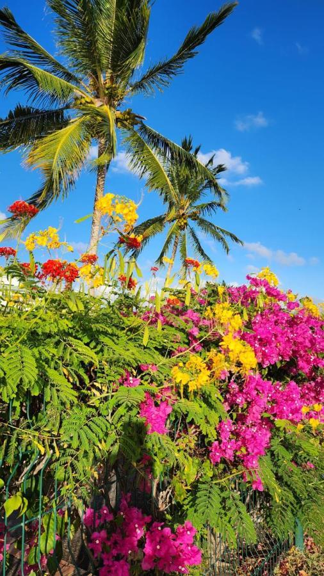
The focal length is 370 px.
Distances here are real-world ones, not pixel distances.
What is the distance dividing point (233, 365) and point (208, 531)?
3.43ft

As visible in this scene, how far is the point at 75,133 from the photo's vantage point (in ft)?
30.2

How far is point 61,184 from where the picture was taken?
989 cm

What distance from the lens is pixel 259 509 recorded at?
273 cm

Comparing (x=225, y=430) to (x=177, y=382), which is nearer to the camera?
(x=177, y=382)

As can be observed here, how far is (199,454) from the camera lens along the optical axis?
2379mm

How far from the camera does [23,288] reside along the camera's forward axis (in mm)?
1754

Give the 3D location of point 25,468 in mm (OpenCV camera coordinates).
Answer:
(-560, 744, 1533)

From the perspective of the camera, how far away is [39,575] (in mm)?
1728

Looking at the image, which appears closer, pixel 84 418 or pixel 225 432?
pixel 84 418

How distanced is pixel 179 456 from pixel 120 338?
2.18 ft

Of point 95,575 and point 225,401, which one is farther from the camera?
point 225,401

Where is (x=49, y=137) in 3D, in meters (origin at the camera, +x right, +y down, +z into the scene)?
(-2.69, -3.61, 8.92)

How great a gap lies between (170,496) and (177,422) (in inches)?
20.7

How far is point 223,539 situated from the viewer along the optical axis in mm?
1999

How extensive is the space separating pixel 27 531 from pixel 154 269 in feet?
5.58

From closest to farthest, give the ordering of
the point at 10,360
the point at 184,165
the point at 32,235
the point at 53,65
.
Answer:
the point at 10,360 → the point at 32,235 → the point at 53,65 → the point at 184,165

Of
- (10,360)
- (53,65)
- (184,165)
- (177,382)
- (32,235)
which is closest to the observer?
(10,360)

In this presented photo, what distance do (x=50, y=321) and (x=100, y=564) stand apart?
52.0 inches

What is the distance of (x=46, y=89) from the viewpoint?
29.7 feet

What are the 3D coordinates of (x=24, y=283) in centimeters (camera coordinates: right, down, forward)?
(-61, -2, 165)

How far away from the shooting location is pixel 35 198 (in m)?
10.9

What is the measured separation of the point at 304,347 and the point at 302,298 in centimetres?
97
